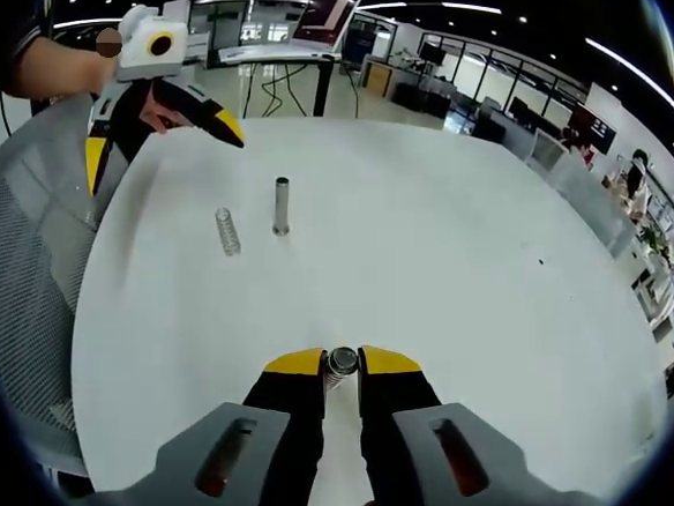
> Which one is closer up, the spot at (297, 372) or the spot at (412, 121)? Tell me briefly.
The spot at (297, 372).
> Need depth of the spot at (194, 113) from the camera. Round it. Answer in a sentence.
I'd estimate 0.19 m.
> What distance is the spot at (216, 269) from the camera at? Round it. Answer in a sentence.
I'd estimate 0.19 m.
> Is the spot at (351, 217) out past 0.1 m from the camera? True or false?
true
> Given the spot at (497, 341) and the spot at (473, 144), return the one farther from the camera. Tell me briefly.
The spot at (473, 144), I'd say.
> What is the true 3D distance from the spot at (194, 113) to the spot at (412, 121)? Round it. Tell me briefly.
roughly 4.02 m
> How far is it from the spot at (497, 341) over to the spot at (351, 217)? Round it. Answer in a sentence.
The distance is about 0.20 m.
